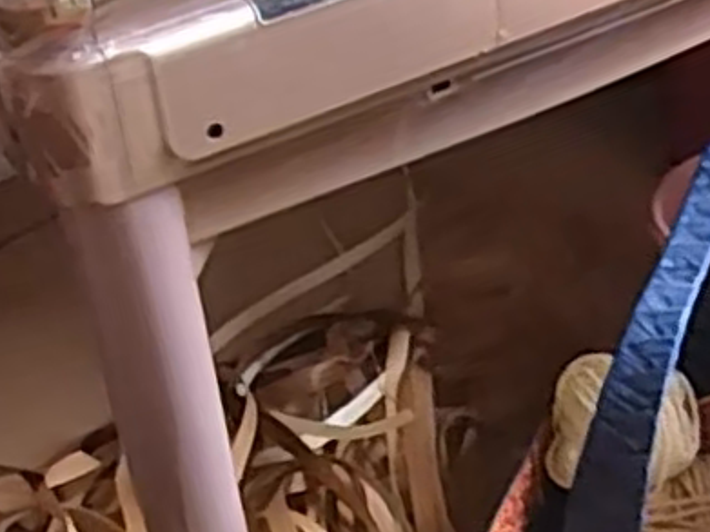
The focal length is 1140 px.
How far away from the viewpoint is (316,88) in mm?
614

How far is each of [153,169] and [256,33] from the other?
8.8 cm

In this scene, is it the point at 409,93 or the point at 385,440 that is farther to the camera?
the point at 385,440

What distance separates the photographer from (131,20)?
55.4 cm

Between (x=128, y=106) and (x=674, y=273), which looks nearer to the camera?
(x=128, y=106)

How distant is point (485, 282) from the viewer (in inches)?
59.30

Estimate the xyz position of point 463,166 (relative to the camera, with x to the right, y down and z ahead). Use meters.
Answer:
(0.164, -0.150, 1.755)

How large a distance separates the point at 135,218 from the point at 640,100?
1223mm

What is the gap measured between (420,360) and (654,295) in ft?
1.925

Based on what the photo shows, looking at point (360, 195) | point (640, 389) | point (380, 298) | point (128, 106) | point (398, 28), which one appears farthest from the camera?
point (360, 195)

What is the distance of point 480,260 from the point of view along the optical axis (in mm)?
1524

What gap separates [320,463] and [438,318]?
0.344 metres

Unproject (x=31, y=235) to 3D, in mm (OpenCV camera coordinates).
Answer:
(-514, -49, 1805)

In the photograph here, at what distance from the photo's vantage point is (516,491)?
1108 mm

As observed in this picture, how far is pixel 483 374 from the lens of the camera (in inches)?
55.28

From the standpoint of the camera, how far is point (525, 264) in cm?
153.5

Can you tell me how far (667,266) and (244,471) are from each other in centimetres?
56.0

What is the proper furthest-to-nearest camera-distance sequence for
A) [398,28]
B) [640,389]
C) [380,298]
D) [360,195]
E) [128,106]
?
[360,195] > [380,298] > [640,389] > [398,28] > [128,106]

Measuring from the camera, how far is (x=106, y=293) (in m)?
0.635

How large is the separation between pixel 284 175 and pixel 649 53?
0.285 m

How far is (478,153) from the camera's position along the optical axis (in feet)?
5.774

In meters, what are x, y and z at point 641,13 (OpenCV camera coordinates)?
(0.184, -0.161, 0.755)
